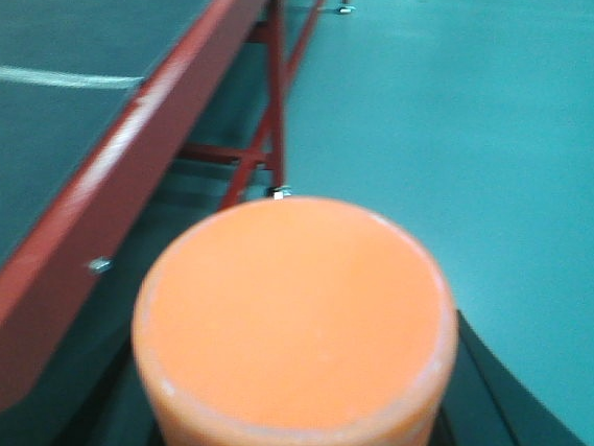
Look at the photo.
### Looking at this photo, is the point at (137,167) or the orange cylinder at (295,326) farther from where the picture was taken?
point at (137,167)

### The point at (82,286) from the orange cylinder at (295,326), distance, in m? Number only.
0.490

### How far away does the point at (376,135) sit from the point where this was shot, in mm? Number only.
1922

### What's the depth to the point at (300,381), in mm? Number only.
75

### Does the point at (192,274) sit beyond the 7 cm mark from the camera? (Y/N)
Y.

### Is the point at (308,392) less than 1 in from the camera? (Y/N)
N.

